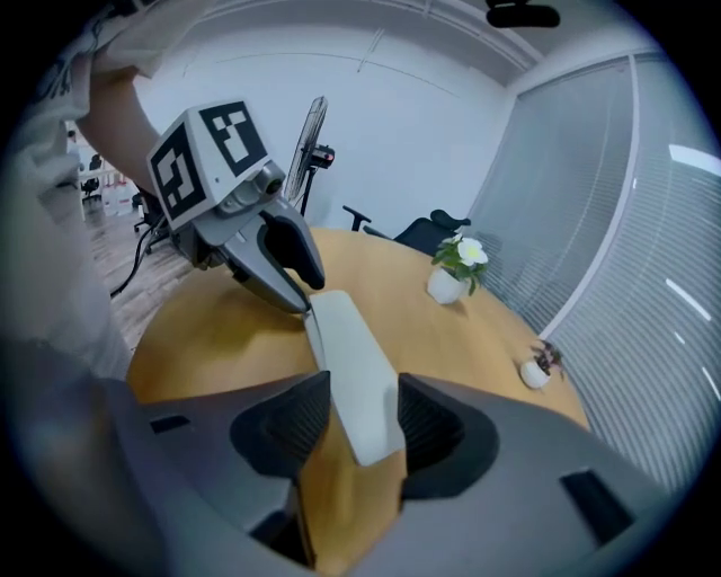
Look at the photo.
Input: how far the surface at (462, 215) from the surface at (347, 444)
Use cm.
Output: 170.3
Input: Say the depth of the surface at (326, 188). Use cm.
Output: 148.1
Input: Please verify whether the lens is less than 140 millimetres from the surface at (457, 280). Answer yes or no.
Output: no
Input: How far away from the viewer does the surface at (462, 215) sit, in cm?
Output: 131.5
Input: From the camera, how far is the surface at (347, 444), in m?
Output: 0.102
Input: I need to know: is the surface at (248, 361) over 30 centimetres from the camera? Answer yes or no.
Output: no
